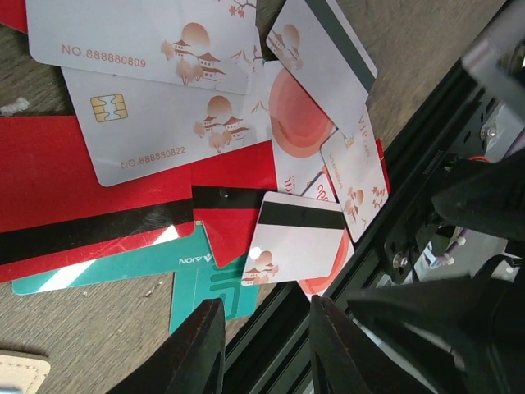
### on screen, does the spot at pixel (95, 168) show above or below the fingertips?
Above

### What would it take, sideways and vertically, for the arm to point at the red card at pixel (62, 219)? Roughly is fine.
Left: 74 millimeters; up: 16 millimeters

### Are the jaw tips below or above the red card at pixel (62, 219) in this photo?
Below

